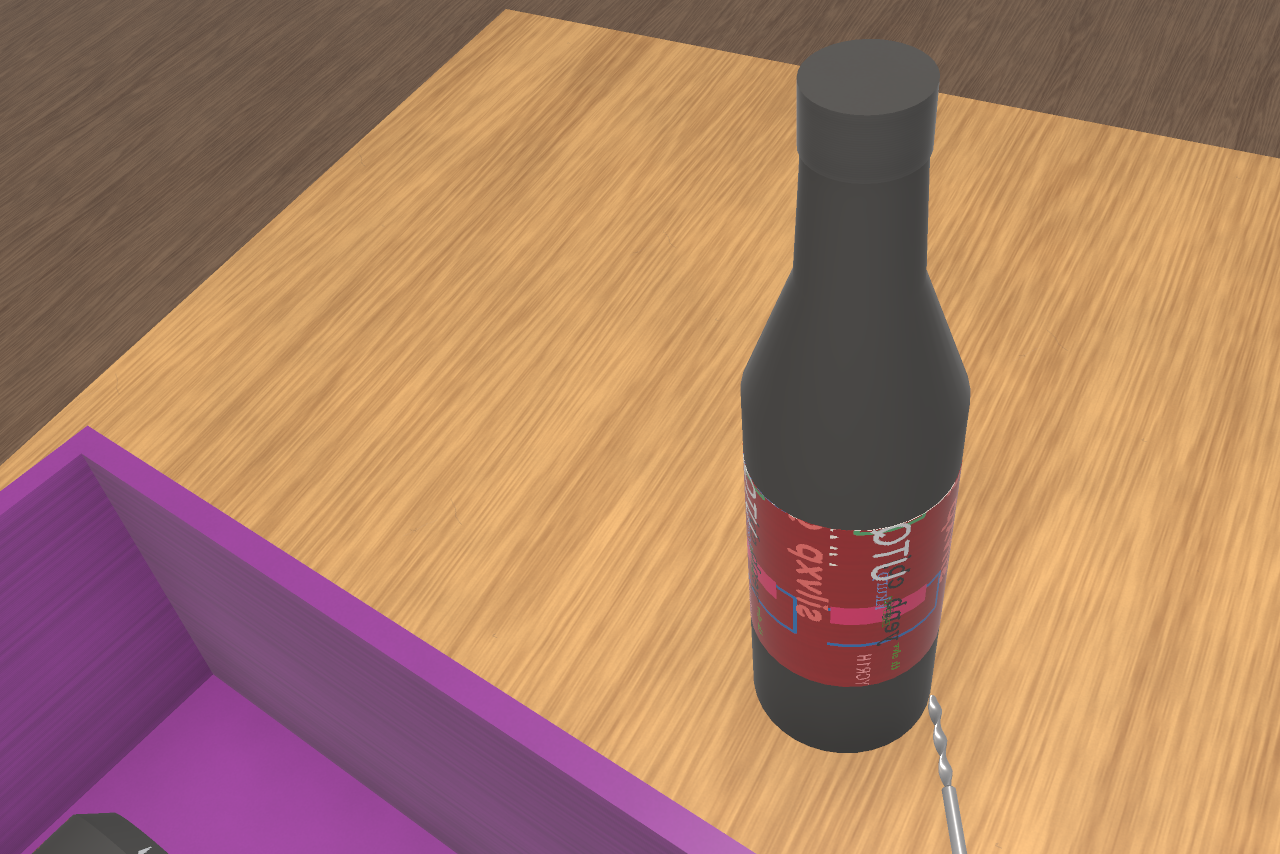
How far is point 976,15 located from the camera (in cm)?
243.4

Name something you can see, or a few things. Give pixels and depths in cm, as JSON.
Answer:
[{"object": "bottle", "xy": [854, 416], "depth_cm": 31.2}]

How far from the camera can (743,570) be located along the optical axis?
47.3 cm

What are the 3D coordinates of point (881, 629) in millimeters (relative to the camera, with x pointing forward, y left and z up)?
(369, -69, -58)

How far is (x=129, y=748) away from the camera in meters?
0.438

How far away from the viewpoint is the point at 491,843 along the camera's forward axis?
0.369 m

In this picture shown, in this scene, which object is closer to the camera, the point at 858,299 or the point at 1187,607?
the point at 858,299

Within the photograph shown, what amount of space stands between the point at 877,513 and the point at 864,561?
0.065 ft

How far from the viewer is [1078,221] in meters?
0.594

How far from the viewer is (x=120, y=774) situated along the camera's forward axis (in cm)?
43.4

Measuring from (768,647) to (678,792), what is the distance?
0.059m

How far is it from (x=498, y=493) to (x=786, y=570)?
179mm

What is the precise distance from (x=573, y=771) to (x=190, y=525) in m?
0.134

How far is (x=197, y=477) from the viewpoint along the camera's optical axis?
53.1 cm

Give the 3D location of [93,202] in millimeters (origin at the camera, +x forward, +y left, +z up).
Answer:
(2265, 963, 395)

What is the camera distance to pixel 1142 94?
2207 mm

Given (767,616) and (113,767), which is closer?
(767,616)

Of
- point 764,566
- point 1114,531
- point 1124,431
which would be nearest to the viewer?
point 764,566
